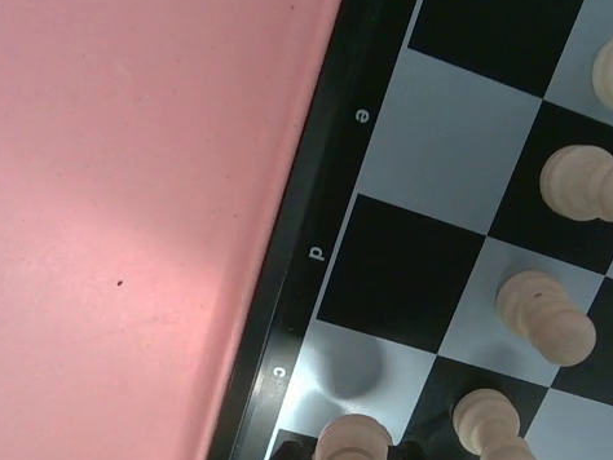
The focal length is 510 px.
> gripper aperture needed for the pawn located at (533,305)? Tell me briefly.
The pawn located at (533,305): about 1.2 centimeters.
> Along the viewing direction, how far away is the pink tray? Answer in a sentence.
I'd estimate 12.0 centimeters.
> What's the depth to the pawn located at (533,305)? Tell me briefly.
Close to 11.0 centimeters.
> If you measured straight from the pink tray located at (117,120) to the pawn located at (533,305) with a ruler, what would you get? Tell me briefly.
About 10.5 centimeters.
